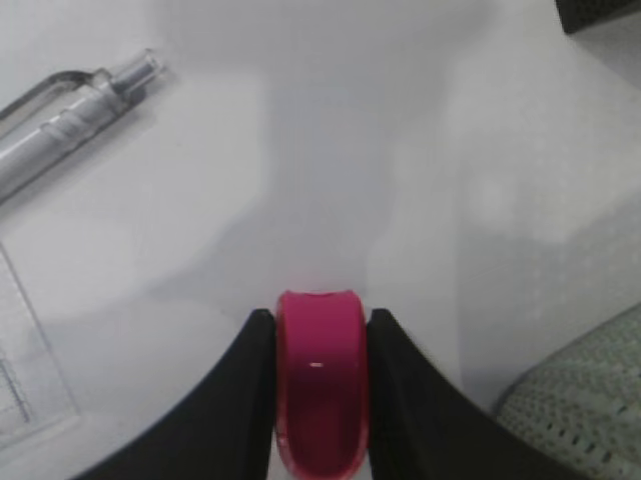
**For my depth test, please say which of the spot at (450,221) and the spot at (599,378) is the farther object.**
Probably the spot at (450,221).

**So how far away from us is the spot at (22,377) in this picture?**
Approximately 115 millimeters.

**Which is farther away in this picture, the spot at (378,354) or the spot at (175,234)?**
That would be the spot at (175,234).

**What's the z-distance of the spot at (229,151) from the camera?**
Depth: 129 millimeters.

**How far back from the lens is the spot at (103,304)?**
Roughly 121 millimeters.

